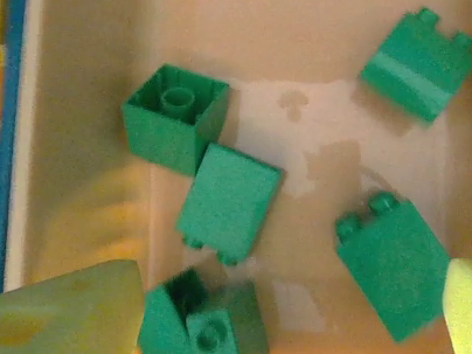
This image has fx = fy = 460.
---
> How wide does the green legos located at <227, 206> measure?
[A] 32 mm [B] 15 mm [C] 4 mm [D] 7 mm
A
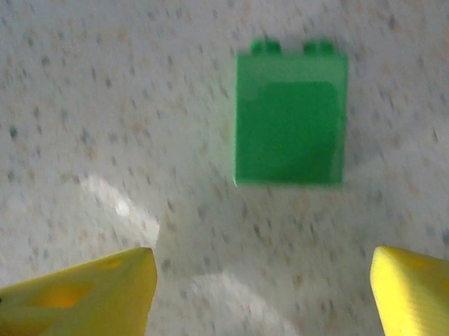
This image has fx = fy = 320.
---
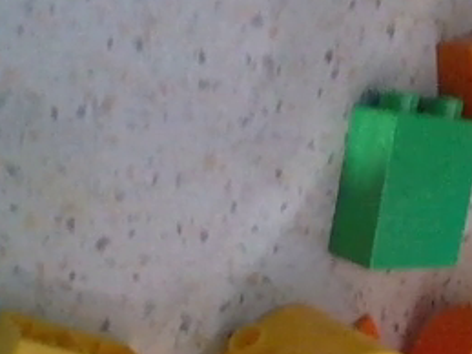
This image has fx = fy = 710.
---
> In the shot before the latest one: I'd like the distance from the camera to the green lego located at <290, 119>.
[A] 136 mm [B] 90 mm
B
